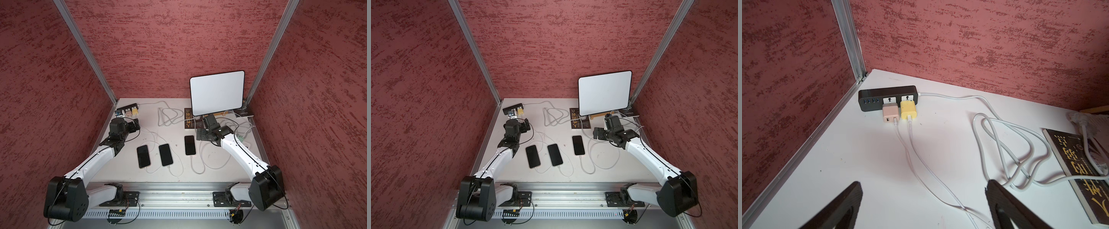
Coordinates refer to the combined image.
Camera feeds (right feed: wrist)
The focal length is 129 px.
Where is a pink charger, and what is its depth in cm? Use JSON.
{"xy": [890, 112], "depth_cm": 33.9}
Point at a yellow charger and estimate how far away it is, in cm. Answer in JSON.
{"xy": [908, 109], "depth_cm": 35.2}
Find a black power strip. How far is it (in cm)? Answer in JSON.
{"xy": [887, 92], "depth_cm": 35.0}
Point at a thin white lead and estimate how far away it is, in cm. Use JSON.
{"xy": [910, 131], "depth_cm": 33.8}
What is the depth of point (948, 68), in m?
0.448
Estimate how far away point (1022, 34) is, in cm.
34.2
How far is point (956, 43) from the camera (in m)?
0.388
